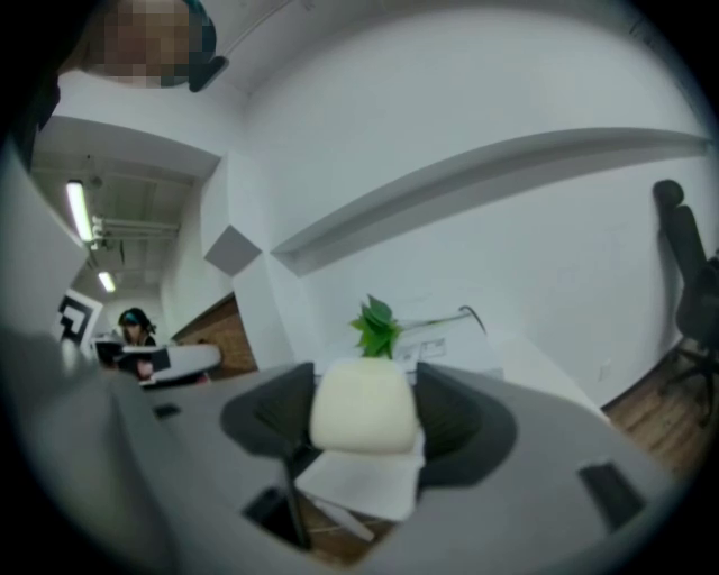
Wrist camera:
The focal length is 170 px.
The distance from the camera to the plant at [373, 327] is 14 in.
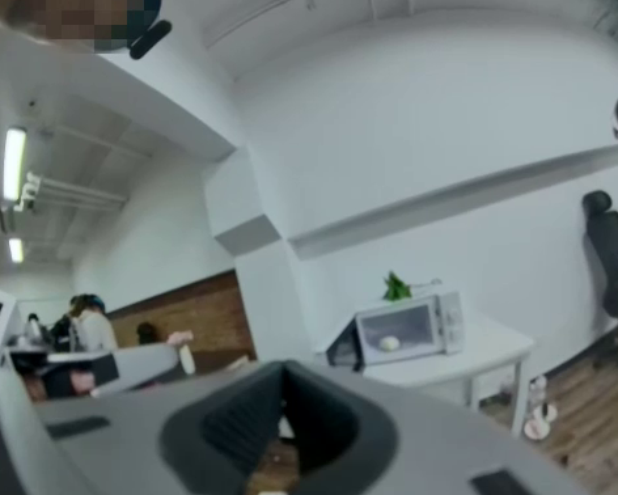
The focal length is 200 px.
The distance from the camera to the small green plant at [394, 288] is 32 in.
